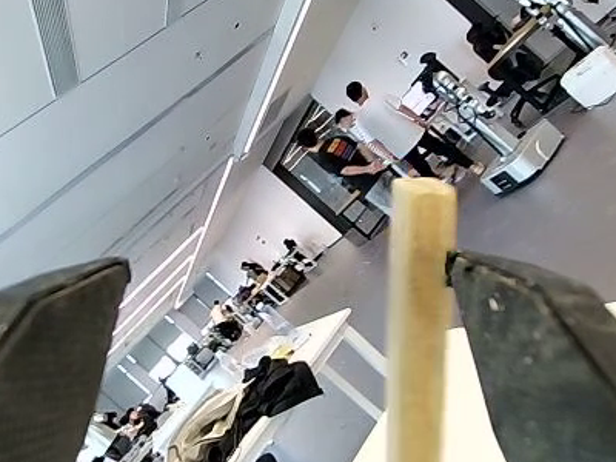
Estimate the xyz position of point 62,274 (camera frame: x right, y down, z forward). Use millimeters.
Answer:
(-44, 8, 83)

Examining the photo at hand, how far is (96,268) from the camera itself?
0.289 feet

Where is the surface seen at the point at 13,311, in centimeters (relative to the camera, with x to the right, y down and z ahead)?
(-4.3, 1.2, 6.8)

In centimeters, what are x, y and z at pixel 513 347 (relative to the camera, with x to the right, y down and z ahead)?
(3.2, 1.8, 7.5)

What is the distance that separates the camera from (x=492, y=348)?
0.081m

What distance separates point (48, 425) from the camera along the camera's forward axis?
0.068m

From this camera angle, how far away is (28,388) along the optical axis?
0.213ft

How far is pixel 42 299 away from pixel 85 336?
0.038 ft

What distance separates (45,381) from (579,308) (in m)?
0.078

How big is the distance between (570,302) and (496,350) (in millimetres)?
16

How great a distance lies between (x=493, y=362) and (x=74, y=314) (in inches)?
2.79

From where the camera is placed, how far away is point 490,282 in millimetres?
82

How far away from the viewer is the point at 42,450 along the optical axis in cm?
6.9

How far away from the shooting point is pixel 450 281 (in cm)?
10.3

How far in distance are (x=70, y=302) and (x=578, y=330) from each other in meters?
0.076

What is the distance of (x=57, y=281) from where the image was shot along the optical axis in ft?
0.261

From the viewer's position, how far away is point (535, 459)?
72 millimetres
